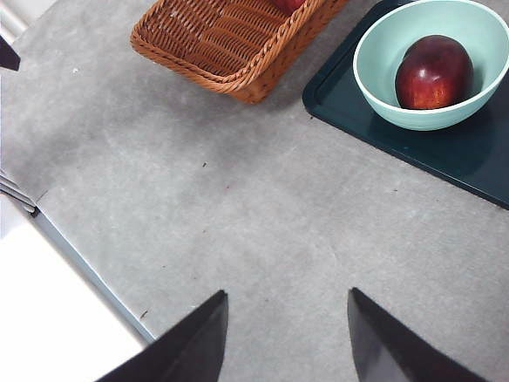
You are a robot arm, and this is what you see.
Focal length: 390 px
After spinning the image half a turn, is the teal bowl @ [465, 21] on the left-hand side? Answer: yes
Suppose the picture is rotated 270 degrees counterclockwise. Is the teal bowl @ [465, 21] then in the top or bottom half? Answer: bottom
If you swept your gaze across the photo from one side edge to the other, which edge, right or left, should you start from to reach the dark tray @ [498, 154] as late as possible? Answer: left
